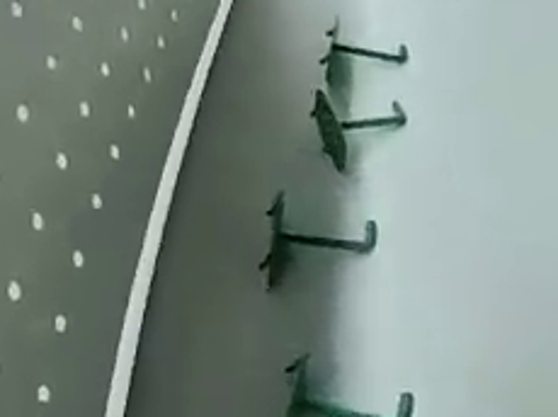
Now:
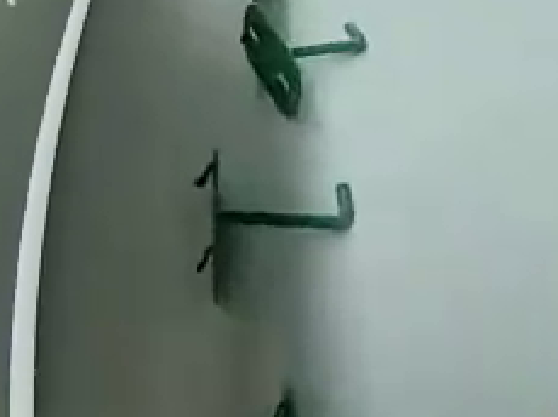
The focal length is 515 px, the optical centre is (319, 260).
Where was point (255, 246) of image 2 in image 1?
[301, 258]
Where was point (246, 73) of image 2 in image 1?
[313, 140]
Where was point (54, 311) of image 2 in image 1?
[160, 290]
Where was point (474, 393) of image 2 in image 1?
[442, 372]
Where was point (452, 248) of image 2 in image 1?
[442, 268]
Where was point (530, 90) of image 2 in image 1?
[528, 153]
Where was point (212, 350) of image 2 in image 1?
[263, 323]
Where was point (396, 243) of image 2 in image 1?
[401, 262]
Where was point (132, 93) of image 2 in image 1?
[232, 147]
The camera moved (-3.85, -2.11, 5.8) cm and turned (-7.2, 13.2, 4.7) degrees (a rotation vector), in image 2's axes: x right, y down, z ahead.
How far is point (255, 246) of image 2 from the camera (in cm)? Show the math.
Match in image 1: (301, 258)
Lens distortion: small
With the camera's turn undone = (301, 258) rotated by (7.2, -13.2, -4.7) degrees = (176, 198)
Shift in x = 176 - 255 = -79 px
Pixels from centre = 176 - 319 = -143 px
Depth = (focal length * move right - pixels from centre * move ahead) / shift = (515 * (-3.85) - (-143) * 5.8) / (-79) = (-1982.75 - (-829.4)) / (-79) = -1153.35 / (-79) = 14.6 cm
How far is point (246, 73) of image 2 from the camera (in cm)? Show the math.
Match in image 1: (313, 140)
Lens distortion: too large to triangulate
Depth by eye ≈ 17.5 cm
